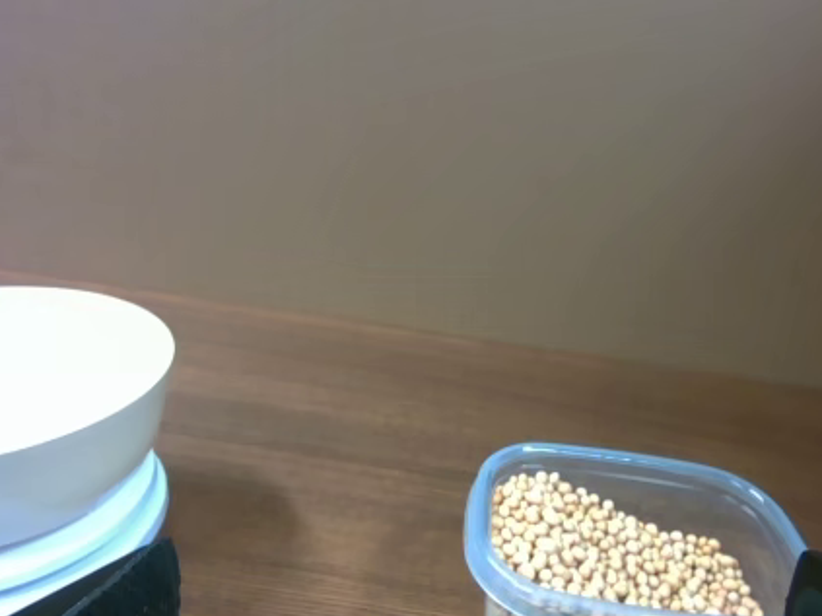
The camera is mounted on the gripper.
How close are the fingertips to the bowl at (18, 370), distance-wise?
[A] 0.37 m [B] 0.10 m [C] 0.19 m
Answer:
A
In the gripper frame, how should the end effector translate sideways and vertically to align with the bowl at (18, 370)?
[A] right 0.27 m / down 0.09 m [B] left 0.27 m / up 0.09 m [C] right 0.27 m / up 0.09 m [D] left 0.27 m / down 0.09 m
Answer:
D
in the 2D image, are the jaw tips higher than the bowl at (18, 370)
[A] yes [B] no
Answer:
B
